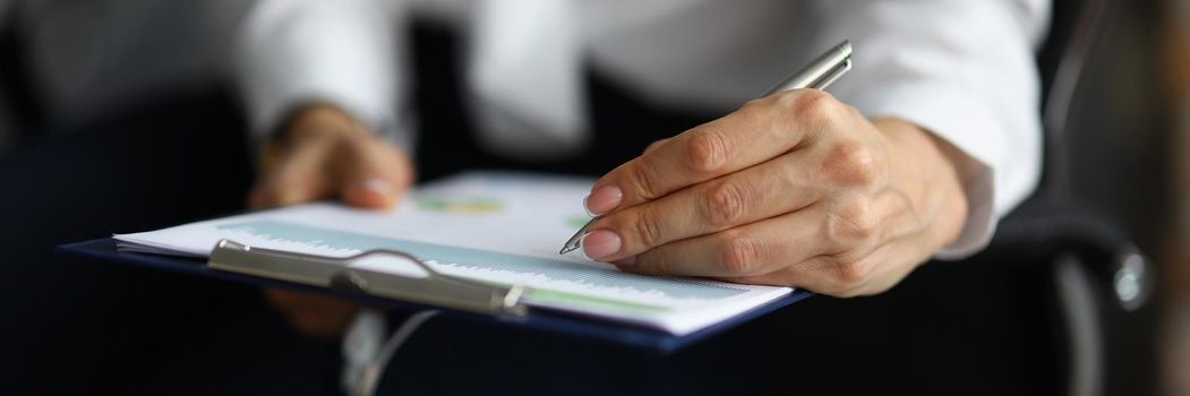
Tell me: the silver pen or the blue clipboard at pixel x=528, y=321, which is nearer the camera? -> The blue clipboard.
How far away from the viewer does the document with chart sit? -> Roughly 60.2 centimeters.
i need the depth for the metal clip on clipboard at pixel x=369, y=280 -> Roughly 52.1 centimeters.
